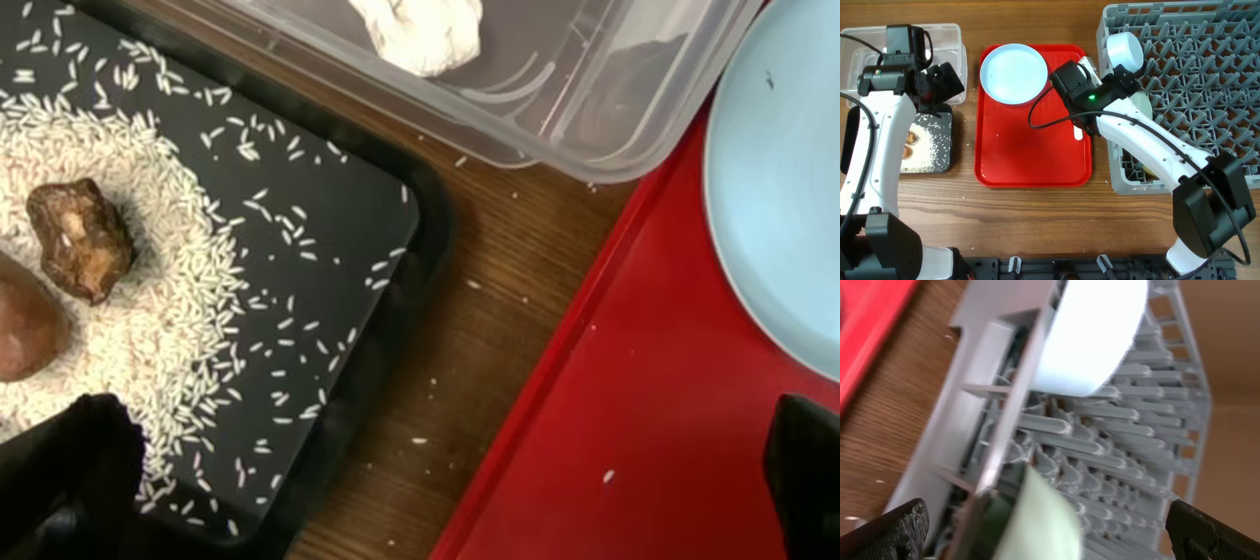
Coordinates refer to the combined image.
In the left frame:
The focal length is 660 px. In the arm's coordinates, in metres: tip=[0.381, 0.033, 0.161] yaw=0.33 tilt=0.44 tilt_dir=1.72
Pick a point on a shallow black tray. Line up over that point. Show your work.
Shallow black tray: pixel (382, 207)
Spot straight below the gripper: (414, 273)
Offset right in the picture: about -0.012 m
Offset up in the picture: about 0.025 m
Picture right, in the arm's axes = (cos(yaw), sin(yaw)) = (cos(0.33), sin(0.33)) = (0.946, 0.324)
Picture up, in the arm's axes = (-sin(yaw), cos(yaw)) = (-0.324, 0.946)
Move = offset right * picture right + offset up * picture up = -0.012 * (0.946, 0.324) + 0.025 * (-0.324, 0.946) = (-0.019, 0.020) m
New position = tip + move = (0.381, 0.033) + (-0.019, 0.020) = (0.362, 0.053) m
Distance to move = sqrt((-0.019)^2 + 0.020^2) = 0.028 m
Already lined up (within 0.02 m)? 0.028 >= 0.02, so no
